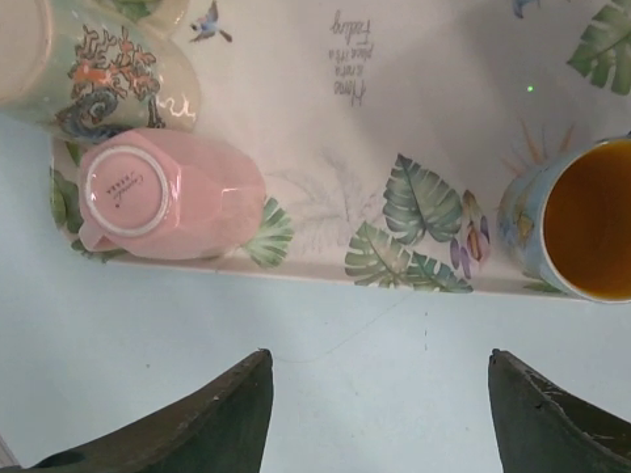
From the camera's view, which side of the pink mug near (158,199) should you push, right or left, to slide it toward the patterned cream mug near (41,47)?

Right.

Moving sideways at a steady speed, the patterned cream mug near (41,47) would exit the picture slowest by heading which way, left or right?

Right.

